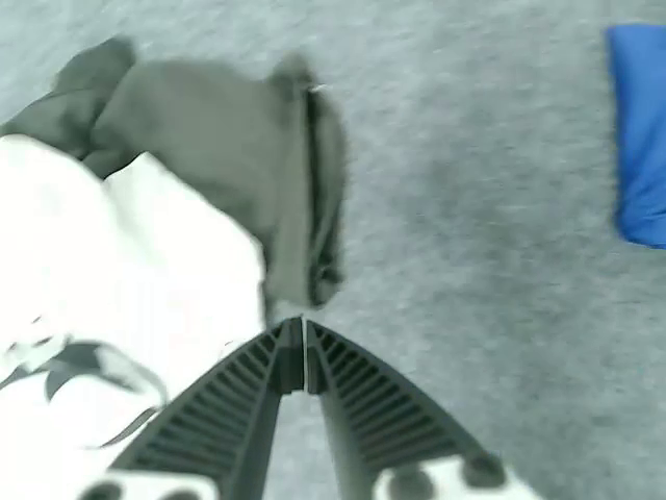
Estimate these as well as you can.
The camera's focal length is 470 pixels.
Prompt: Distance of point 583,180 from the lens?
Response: 11.4 inches

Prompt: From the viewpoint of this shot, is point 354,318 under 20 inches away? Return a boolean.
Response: true

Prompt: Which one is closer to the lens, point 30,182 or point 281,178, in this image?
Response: point 30,182

